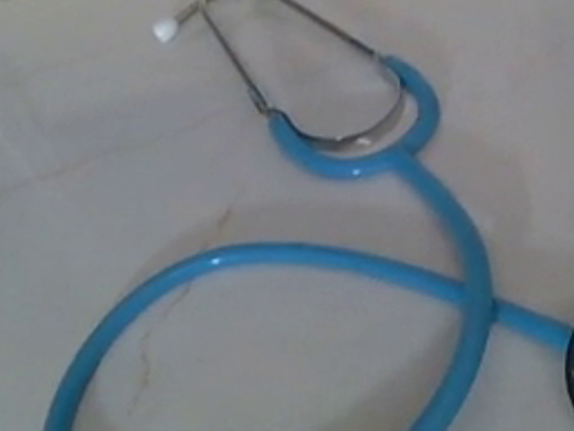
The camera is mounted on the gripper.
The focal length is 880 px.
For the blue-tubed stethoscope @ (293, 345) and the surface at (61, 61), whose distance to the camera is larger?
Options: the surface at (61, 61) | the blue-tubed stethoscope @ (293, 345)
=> the surface at (61, 61)
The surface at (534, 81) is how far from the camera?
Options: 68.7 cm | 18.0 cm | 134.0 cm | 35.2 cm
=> 35.2 cm
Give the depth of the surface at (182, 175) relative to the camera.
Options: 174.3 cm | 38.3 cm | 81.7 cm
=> 38.3 cm
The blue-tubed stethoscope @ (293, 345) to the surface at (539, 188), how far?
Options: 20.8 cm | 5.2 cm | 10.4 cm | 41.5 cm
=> 10.4 cm
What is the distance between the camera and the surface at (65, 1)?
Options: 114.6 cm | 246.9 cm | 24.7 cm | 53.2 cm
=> 53.2 cm
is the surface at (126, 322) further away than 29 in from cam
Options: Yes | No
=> No
